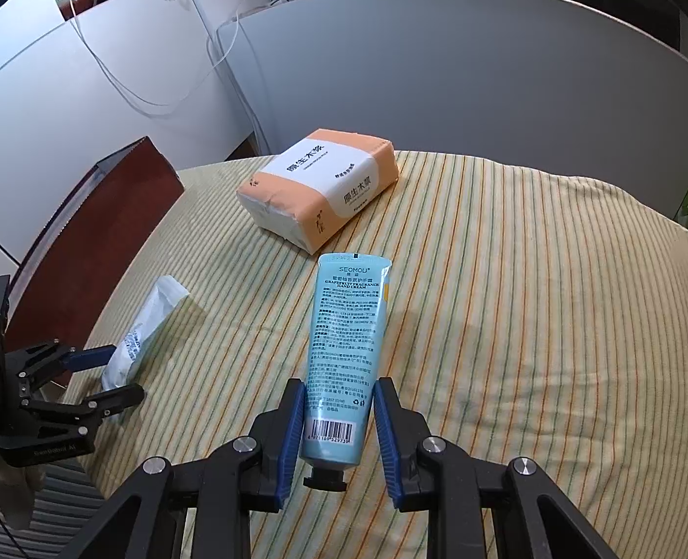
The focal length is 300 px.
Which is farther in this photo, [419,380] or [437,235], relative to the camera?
[437,235]

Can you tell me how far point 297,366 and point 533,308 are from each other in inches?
6.07

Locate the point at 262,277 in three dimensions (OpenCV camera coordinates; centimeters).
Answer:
(-6.3, -0.2, 23.0)

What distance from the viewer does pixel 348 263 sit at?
152 millimetres

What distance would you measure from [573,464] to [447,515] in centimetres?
12.5

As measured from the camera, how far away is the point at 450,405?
14.4 cm

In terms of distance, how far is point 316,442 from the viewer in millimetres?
99

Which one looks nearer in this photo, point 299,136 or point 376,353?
point 376,353

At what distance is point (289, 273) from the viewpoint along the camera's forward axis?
226 millimetres

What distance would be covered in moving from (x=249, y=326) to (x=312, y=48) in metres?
0.608

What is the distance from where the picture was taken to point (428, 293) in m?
0.188

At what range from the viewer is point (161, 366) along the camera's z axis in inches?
8.09

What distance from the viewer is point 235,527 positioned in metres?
0.043

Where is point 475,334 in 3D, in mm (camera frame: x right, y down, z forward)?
(77, 31, 163)

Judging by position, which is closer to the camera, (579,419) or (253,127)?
(579,419)

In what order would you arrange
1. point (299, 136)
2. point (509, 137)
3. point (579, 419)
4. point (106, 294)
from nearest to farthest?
point (579, 419), point (106, 294), point (509, 137), point (299, 136)

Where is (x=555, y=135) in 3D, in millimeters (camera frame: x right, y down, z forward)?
(434, -312, 465)

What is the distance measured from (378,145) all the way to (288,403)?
20.5 centimetres

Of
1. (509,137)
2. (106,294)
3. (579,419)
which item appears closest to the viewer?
(579,419)

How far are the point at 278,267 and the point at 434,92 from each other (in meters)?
0.523

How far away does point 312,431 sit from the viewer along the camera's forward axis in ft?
0.332

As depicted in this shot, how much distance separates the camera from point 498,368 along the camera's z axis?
149 mm

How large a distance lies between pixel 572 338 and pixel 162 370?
0.964ft
